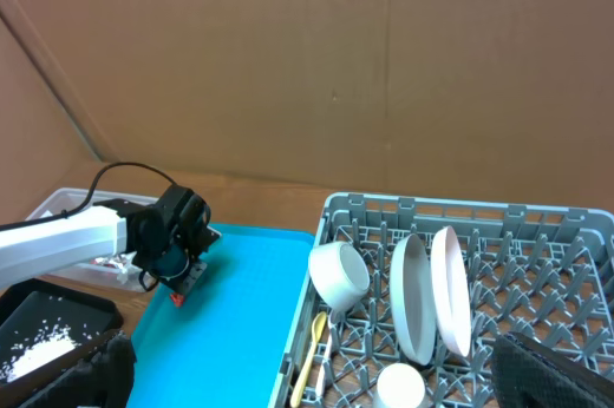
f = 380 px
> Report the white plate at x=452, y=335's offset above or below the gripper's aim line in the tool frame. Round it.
0.27 metres down
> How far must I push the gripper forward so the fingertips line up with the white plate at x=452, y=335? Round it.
0.30 metres
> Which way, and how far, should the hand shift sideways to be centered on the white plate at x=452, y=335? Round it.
0.18 metres right
